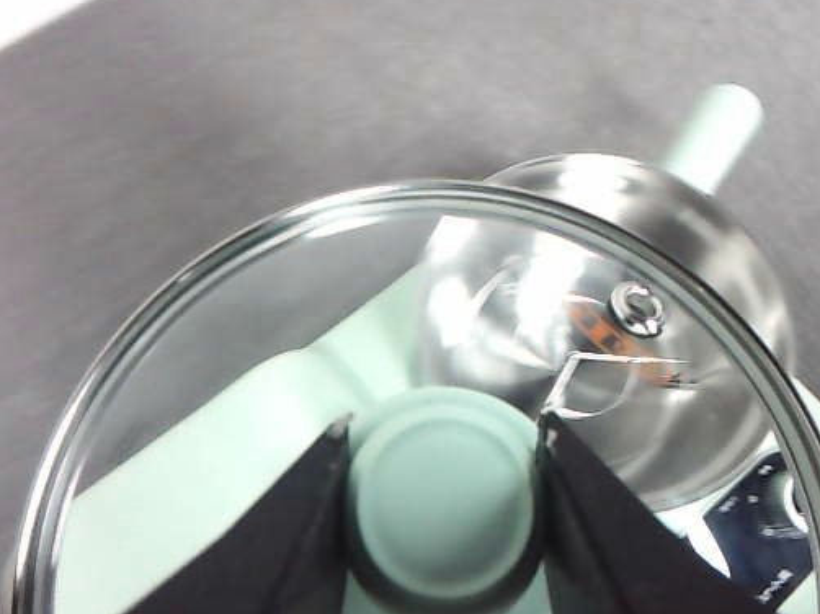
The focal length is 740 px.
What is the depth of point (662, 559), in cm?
7.8
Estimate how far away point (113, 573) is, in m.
0.31
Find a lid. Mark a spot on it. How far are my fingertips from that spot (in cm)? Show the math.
Where the fingertips would meet: pixel (449, 443), depth ≈ 12.3 cm
Lid: pixel (121, 493), depth ≈ 32.0 cm
Ahead = object depth - fingertip depth = 32.0 - 12.3 = 19.7 cm
Right of the fingertips ≈ -13.9 cm
Down from the fingertips ≈ 6.9 cm
Straight-line distance = √(ahead² + right² + down²) = √(19.7² + (-13.9)² + 6.9²) = 25.1 cm
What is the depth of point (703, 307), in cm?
15.8
